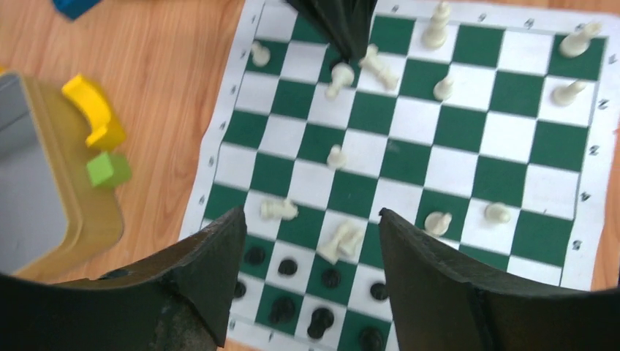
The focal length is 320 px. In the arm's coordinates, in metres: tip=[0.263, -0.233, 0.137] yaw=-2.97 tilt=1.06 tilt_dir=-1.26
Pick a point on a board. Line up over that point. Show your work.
Board: at (491, 146)
Spot straight below the gripper: (348, 220)
Error right in the image ≈ 0.117 m
Error up in the image ≈ 0.059 m
Image right, in the arm's axes = (cos(yaw), sin(yaw)) = (cos(-2.97), sin(-2.97)) = (-0.985, -0.171)
Image up, in the arm's axes = (-sin(yaw), cos(yaw)) = (0.171, -0.985)
Move = error right * image right + error up * image up = 0.117 * (-0.985, -0.171) + 0.059 * (0.171, -0.985) = (-0.105, -0.078) m
Target = tip + move = (0.263, -0.233) + (-0.105, -0.078) = (0.158, -0.311) m
Length of the move = sqrt((-0.105)^2 + (-0.078)^2) = 0.131 m
Lined up already (within 0.02 m)? 0.131 >= 0.02, so no
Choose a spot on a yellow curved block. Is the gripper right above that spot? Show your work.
Yellow curved block: at (82, 91)
Spot straight below the gripper: (348, 220)
Error right in the image ≈ -0.266 m
Error up in the image ≈ 0.127 m
Image right, in the arm's axes = (cos(yaw), sin(yaw)) = (cos(-2.97), sin(-2.97)) = (-0.985, -0.171)
Image up, in the arm's axes = (-sin(yaw), cos(yaw)) = (0.171, -0.985)
Move = error right * image right + error up * image up = -0.266 * (-0.985, -0.171) + 0.127 * (0.171, -0.985) = (0.284, -0.080) m
Target = tip + move = (0.263, -0.233) + (0.284, -0.080) = (0.547, -0.313) m
Length of the move = sqrt(0.284^2 + (-0.080)^2) = 0.295 m
Lined up (within 0.02 m)? 0.295 >= 0.02, so no
